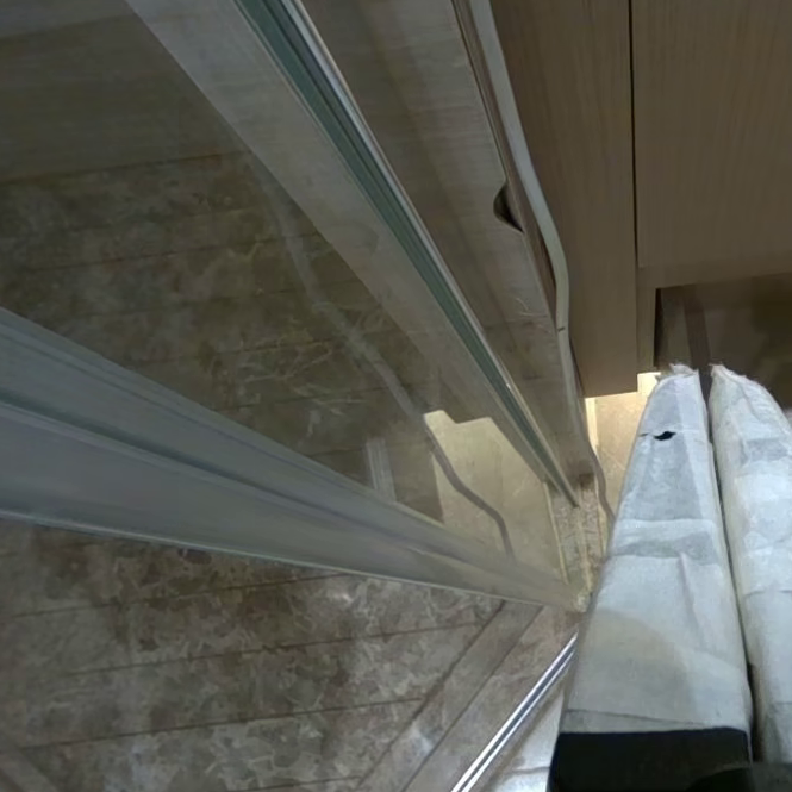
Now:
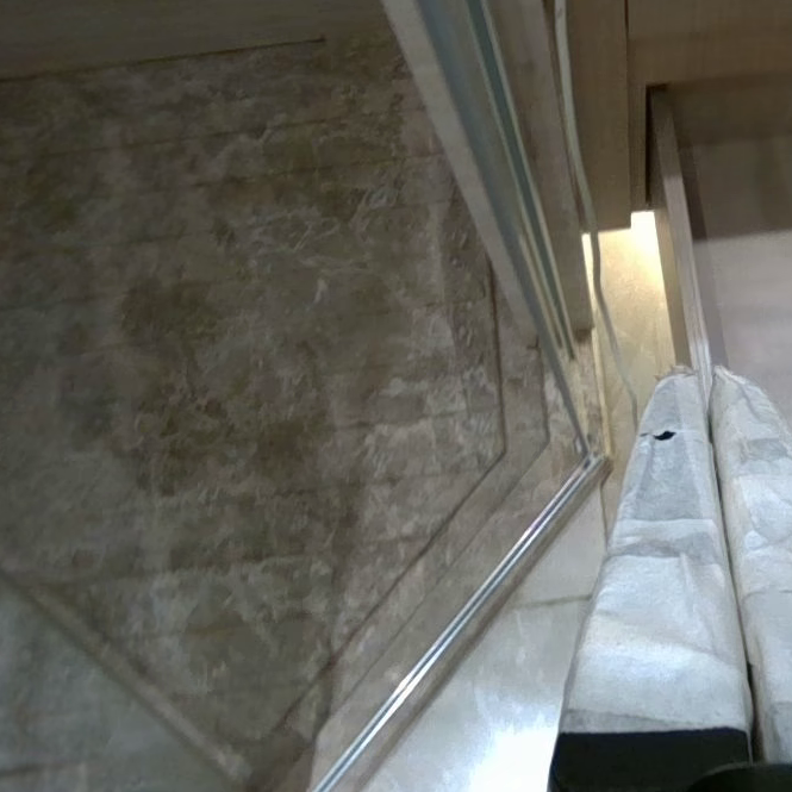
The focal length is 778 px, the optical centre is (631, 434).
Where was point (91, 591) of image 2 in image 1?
[66, 754]
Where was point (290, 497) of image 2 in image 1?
[277, 652]
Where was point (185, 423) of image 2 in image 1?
[166, 569]
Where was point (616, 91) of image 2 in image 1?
[627, 301]
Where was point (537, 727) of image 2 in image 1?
out of view
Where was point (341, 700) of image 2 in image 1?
out of view
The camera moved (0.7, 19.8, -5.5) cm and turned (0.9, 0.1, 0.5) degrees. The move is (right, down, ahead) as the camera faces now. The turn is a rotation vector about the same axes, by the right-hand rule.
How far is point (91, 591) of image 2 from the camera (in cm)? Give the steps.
In image 1: (66, 754)
Lens distortion: small
Corrected for the turn = (66, 754) rotated by (-0.9, -0.1, -0.5) degrees = (63, 774)
Shift in y = 774 - 591 = 183 px
Pixels from centre = 774 - 434 = 340 px
Depth = (focal length × move down - pixels from centre × move ahead) / shift = (778 × 19.8 - 340 × (-5.5)) / 183 = (15404.4 - (-1870)) / 183 = 17274.4 / 183 = 94.4 cm
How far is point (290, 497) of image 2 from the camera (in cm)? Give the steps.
In image 1: (277, 652)
Lens distortion: small
Corrected for the turn = (277, 652) rotated by (-0.9, -0.1, -0.5) degrees = (276, 669)
Shift in y = 669 - 497 = 172 px
Pixels from centre = 669 - 434 = 235 px
Depth = (focal length × move down - pixels from centre × move ahead) / shift = (778 × 19.8 - 235 × (-5.5)) / 172 = (15404.4 - (-1292.5)) / 172 = 16696.9 / 172 = 97.1 cm
